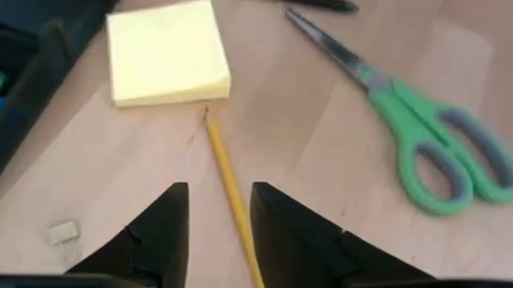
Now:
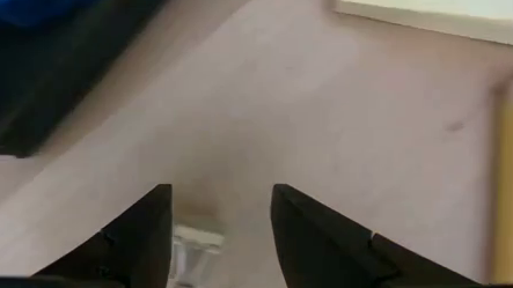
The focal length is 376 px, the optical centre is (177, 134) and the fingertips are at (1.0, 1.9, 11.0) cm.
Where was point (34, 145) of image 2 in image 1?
out of view
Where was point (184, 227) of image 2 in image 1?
[55, 227]
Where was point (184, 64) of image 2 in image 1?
[49, 150]
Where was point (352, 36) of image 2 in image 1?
[130, 115]
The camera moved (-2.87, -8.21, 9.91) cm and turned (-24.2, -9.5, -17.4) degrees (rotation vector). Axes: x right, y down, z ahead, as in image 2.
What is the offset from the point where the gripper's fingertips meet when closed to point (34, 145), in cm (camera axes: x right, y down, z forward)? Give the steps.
Same point in image 1: out of view, so can't triangulate
Depth by eye ≈ 11.5 cm
Right of the camera = (x - centre x) · depth / focal length = (34 - 177) · 11.5 / 376 = -4.4 cm
Down from the camera = (y - centre y) · depth / focal length = (145 - 134) · 11.5 / 376 = 0.3 cm
From the fingertips = (right, down, depth) - fingertips = (-4.4, 0.3, 11.5) - (1.0, 1.9, 11.0) = (-5.4, -1.6, 0.5) cm
Between the fingers? no
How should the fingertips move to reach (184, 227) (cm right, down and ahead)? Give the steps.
Same point in image 1: (55, 227)
Lens distortion: small
Without the rotation = (55, 227) rotated by (24.2, 9.5, 17.4) degrees = (123, 37)
Shift in y = 37 - 227 = -190 px
Pixels from centre = 37 - 134 = -97 px
Depth = (focal length · move down - pixels from centre · move ahead) / shift = (376 · (-8.21) - (-97) · 9.91) / (-190) = (-3086.96 - (-961.27)) / (-190) = -2125.69 / (-190) = 11.2 cm
Right of the camera = (x - centre x) · depth / focal length = (184 - 177) · 11.2 / 376 = 0.2 cm
Down from the camera = (y - centre y) · depth / focal length = (227 - 134) · 11.2 / 376 = 2.8 cm
From the fingertips = (right, down, depth) - fingertips = (0.2, 2.8, 11.2) - (1.0, 1.9, 11.0) = (-0.8, 0.9, 0.2) cm
Between the fingers? yes
